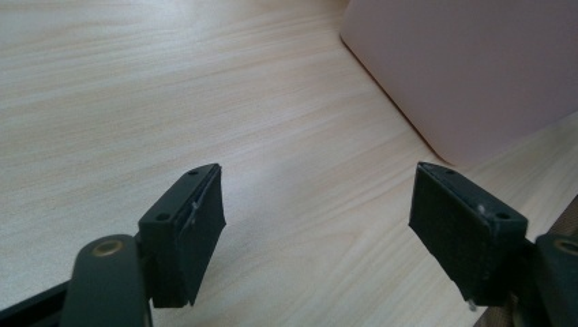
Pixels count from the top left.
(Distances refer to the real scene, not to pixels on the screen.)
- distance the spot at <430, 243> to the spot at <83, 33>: 8.4 inches
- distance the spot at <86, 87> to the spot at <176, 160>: 2.5 inches
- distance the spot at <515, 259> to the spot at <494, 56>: 5.6 inches
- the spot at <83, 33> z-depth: 7.0 inches
